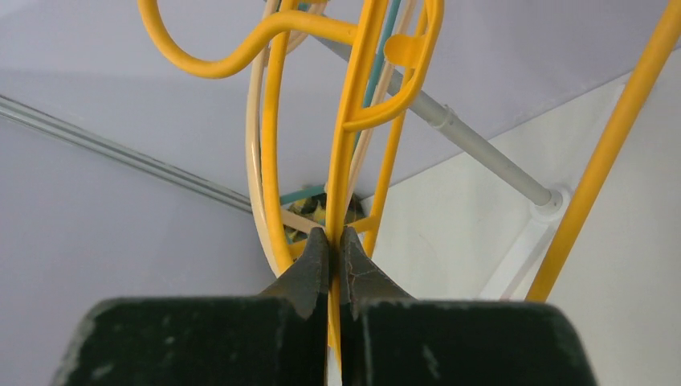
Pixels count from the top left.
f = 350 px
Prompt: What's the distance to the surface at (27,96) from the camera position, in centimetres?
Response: About 70.7 centimetres from the camera.

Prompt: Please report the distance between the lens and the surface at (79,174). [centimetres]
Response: I'd say 77.2 centimetres.

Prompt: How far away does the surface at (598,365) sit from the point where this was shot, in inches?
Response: Looks like 14.9 inches.

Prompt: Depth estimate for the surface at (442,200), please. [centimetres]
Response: 66.9 centimetres or so.

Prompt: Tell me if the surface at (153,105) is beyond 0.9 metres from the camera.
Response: No

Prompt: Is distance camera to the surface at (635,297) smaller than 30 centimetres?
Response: No

